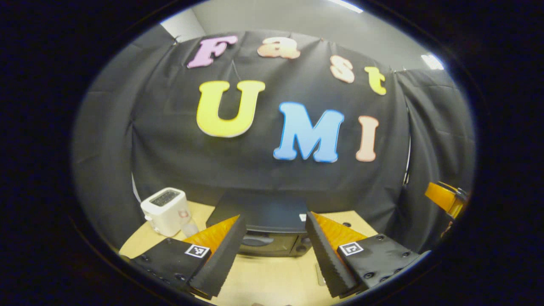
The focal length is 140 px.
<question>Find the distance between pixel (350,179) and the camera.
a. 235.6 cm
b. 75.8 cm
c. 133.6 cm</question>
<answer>b.</answer>
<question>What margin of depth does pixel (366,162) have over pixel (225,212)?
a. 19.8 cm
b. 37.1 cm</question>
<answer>b.</answer>
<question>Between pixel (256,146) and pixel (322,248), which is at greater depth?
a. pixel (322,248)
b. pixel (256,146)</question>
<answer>b.</answer>
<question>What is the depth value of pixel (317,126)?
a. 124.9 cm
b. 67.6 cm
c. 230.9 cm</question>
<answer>b.</answer>
